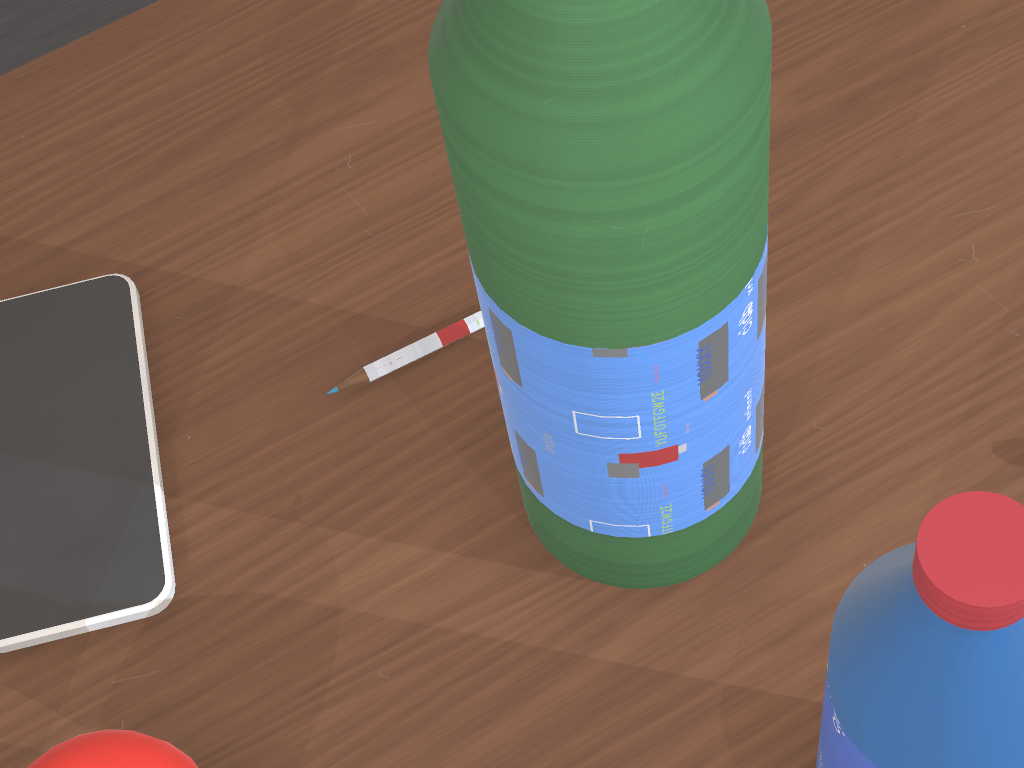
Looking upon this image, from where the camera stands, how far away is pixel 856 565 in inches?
24.12

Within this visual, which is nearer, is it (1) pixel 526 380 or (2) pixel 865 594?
(2) pixel 865 594

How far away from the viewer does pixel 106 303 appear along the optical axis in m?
0.701

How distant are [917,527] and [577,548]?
122mm

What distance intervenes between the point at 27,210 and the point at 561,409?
12.67 inches

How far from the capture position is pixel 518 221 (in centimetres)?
44.8

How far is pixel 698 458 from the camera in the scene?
0.548 m

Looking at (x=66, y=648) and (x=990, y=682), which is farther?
(x=66, y=648)

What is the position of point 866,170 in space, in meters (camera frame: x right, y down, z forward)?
(0.143, -0.086, 0.705)

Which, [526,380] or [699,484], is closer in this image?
[526,380]

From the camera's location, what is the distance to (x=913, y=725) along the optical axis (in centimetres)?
43.3

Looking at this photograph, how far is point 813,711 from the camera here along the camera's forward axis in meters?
0.586

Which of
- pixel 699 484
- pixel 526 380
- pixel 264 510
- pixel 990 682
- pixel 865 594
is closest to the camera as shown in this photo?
pixel 990 682

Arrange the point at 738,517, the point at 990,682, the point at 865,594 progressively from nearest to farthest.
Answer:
1. the point at 990,682
2. the point at 865,594
3. the point at 738,517

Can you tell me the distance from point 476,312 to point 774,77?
0.550 ft

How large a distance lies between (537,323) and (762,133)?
8.3 cm

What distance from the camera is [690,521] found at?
1.905 ft

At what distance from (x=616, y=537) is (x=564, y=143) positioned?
200mm

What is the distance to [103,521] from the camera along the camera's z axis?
646 millimetres

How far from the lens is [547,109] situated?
416mm

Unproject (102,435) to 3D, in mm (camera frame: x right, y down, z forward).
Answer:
(-157, 20, 667)

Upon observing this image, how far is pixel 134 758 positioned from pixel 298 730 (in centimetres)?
7.8

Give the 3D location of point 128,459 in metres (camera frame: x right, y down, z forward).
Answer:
(-0.145, 0.029, 0.660)
